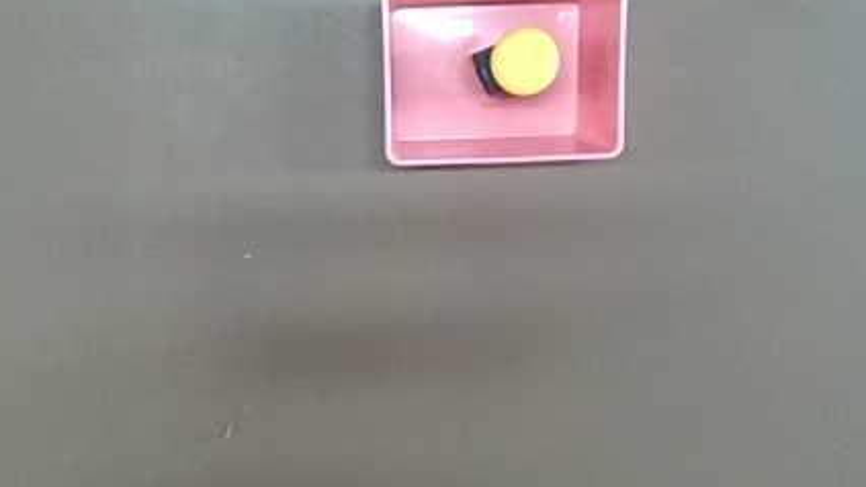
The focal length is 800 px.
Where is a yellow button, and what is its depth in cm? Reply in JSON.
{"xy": [527, 56], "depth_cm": 45.9}
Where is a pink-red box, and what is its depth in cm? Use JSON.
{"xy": [445, 123], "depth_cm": 54.7}
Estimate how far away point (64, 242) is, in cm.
56.0
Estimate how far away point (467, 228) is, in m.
0.56
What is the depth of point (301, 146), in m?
0.55
